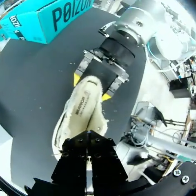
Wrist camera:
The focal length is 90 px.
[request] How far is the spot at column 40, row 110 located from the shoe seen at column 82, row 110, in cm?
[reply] 13
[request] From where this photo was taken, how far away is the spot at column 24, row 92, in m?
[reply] 0.20
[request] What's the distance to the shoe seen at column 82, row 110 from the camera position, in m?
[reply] 0.23
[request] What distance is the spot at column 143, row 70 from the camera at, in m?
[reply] 0.35
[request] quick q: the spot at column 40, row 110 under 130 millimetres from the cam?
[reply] No.
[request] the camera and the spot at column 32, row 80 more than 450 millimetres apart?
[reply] No.
